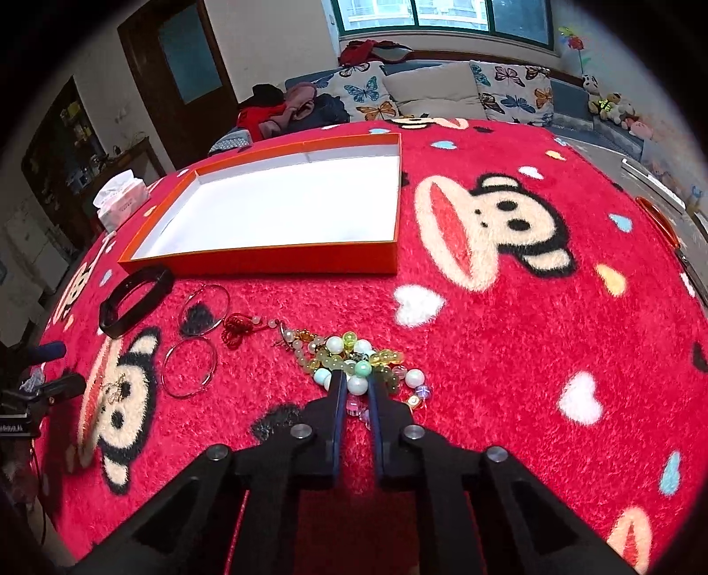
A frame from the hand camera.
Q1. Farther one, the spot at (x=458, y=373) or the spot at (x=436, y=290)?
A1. spot at (x=436, y=290)

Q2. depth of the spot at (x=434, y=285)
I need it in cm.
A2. 17.1

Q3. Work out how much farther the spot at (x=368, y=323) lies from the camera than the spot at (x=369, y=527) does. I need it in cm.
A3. 7.1

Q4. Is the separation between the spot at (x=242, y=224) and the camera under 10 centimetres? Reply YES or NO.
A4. NO

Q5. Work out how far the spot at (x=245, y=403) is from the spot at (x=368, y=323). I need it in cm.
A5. 8.7

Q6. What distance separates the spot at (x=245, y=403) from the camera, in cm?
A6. 14.1

